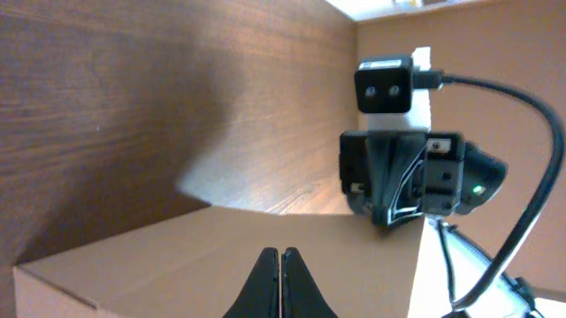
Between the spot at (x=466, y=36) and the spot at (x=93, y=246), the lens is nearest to the spot at (x=93, y=246).
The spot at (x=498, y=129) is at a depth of 0.740 meters.
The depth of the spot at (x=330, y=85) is 0.697 meters.
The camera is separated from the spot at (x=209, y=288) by 0.146 meters.
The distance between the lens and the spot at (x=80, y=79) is 0.217 meters.
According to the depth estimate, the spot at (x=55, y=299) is 0.157 meters from the camera.
